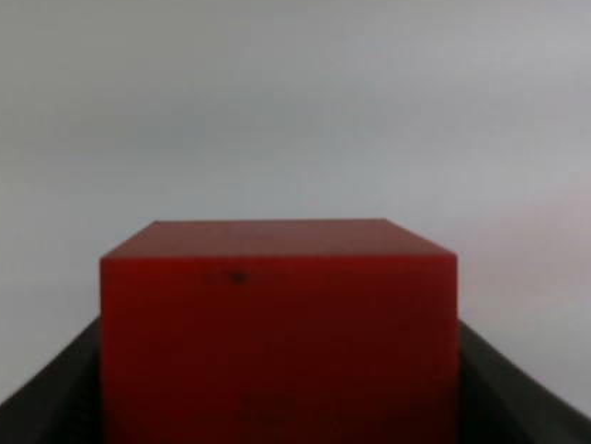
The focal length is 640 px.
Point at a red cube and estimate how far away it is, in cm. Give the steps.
Pixel: (279, 328)
Edges: (101, 331), (457, 331)
Apparent span = 457 - 101 = 356 px
Physical span ~ 5.4 cm
Depth = focal length * physical span / apparent span = 640 * 5.4 / 356 = 9.7 cm
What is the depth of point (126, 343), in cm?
9.4
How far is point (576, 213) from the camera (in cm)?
24.2
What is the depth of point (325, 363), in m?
0.094
